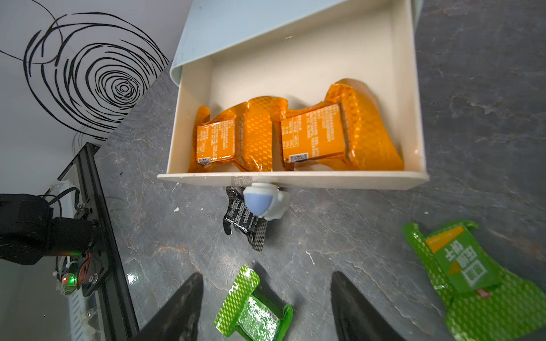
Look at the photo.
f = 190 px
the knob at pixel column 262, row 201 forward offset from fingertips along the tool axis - 3.3 centimetres
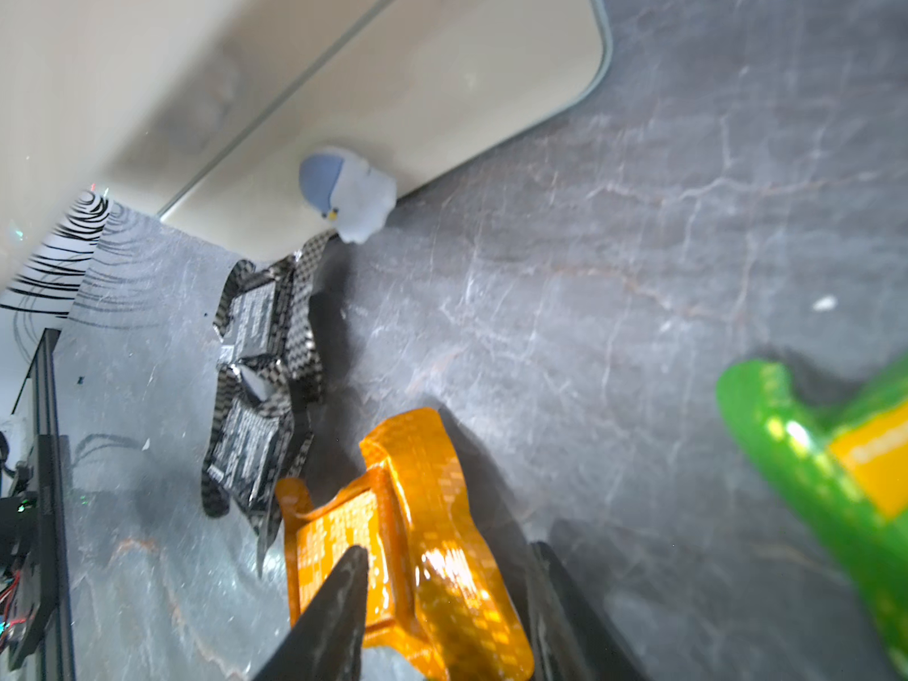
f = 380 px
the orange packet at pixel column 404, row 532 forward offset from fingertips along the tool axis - 1.0 centimetres
